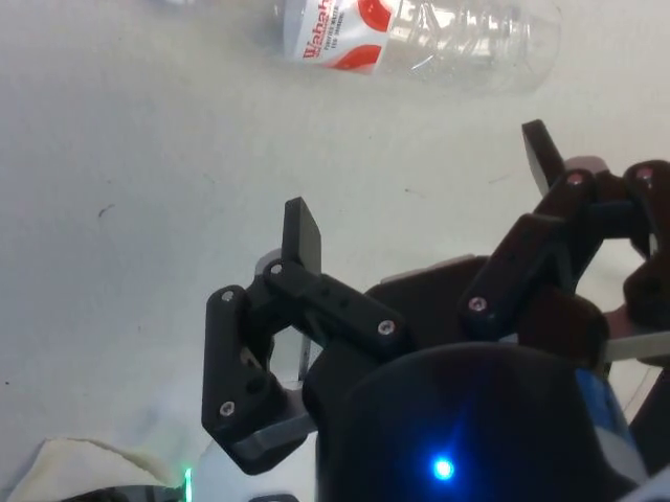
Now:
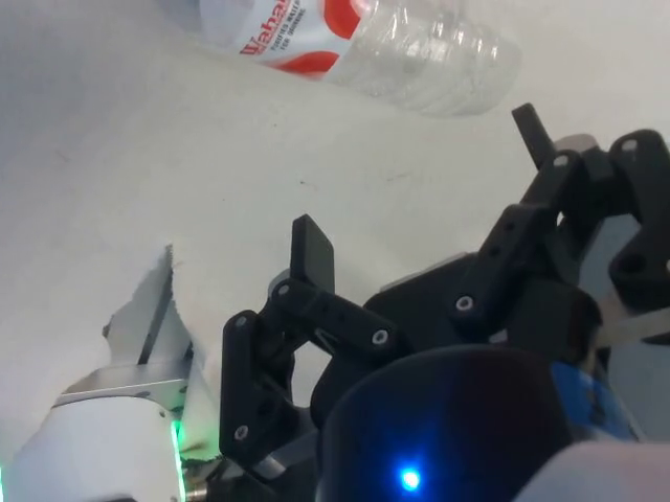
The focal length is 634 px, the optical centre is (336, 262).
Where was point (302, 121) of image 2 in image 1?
[392, 132]
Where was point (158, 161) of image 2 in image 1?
[280, 178]
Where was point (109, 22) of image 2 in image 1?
[227, 65]
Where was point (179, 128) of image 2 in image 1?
[291, 147]
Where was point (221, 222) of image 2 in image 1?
[341, 233]
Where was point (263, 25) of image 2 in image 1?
[313, 30]
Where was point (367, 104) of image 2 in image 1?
[449, 109]
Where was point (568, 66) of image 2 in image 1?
[648, 51]
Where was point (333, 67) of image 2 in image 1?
[379, 58]
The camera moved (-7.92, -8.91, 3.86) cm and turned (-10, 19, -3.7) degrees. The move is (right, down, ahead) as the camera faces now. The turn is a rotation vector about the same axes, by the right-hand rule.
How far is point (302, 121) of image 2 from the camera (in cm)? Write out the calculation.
Match in image 1: (392, 132)
Lens distortion: small
Corrected for the turn = (392, 132) rotated by (10, -19, 3.7) degrees = (188, 2)
Shift in y = 2 − 121 = -119 px
Pixels from centre = 2 − 262 = -260 px
Depth = (focal length × move down − pixels from centre × move ahead) / shift = (634 × (-8.91) − (-260) × 3.86) / (-119) = (-5648.94 − (-1003.6)) / (-119) = -4645.34 / (-119) = 39.0 cm
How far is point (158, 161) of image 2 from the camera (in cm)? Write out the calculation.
Match in image 1: (280, 178)
Lens distortion: small
Corrected for the turn = (280, 178) rotated by (10, -19, 3.7) degrees = (56, 36)
Shift in y = 36 − 161 = -125 px
Pixels from centre = 36 − 262 = -226 px
Depth = (focal length × move down − pixels from centre × move ahead) / shift = (634 × (-8.91) − (-226) × 3.86) / (-125) = (-5648.94 − (-872.36)) / (-125) = -4776.58 / (-125) = 38.2 cm
